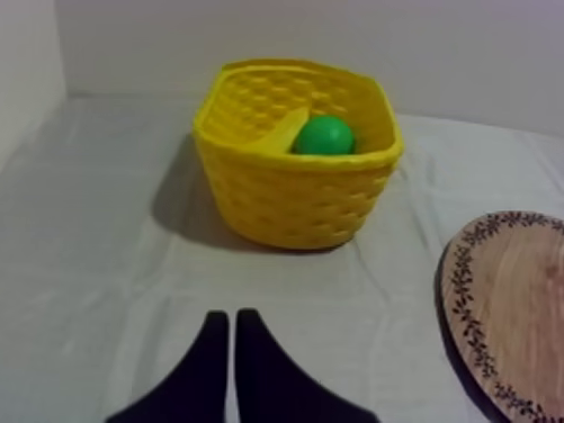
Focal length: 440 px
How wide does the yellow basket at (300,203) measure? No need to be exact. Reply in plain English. The true width of the yellow basket at (300,203) is 0.18 meters.
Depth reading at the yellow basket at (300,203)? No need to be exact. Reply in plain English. The camera sees the yellow basket at (300,203) at a depth of 0.36 meters.
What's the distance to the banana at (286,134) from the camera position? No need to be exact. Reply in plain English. The distance from the camera to the banana at (286,134) is 0.52 meters.
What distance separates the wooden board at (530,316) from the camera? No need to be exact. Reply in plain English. From the lens, the wooden board at (530,316) is about 0.32 meters away.
